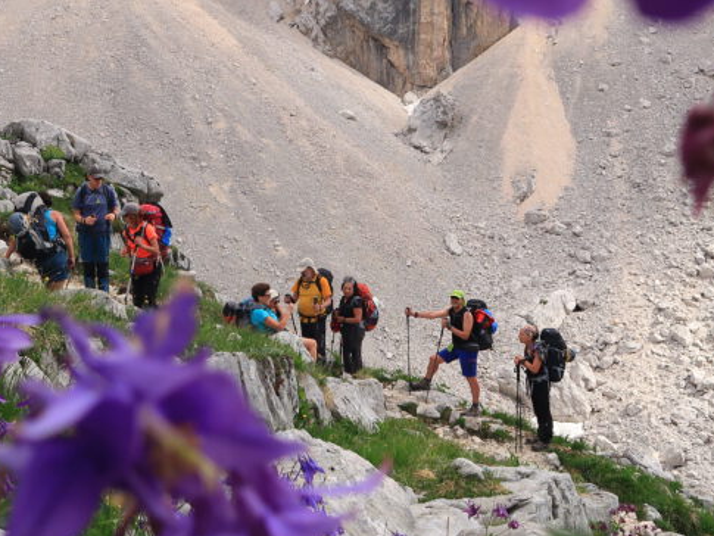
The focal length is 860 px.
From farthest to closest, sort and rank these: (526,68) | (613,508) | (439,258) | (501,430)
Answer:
(526,68), (439,258), (501,430), (613,508)

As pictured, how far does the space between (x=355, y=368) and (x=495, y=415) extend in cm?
312

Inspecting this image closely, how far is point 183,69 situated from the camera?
4077cm

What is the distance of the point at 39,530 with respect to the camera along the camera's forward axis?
0.64 metres

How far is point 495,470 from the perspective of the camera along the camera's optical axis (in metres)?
13.0

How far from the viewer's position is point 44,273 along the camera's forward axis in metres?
13.4

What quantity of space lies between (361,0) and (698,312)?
3137cm

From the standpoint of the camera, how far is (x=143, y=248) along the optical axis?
47.3 ft

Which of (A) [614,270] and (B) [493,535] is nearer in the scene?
(B) [493,535]

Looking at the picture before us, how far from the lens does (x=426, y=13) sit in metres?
52.6

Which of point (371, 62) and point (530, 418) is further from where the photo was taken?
point (371, 62)

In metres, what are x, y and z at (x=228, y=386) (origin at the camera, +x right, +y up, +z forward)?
(-0.09, -0.08, 0.62)

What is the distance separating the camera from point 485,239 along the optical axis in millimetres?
38305

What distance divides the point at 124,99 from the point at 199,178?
656 cm

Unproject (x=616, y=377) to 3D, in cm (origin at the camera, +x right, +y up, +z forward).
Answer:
(732, -312, 2664)

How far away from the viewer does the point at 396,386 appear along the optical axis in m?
20.0

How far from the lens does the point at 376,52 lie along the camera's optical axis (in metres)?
53.7

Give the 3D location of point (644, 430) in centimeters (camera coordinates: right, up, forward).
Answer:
(691, -395, 2287)

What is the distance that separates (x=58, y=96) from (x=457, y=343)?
28.0 meters

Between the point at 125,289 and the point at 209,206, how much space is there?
668 inches

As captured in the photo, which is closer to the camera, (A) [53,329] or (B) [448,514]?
(A) [53,329]

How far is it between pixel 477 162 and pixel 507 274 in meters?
8.98

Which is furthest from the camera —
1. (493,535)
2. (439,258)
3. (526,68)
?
(526,68)
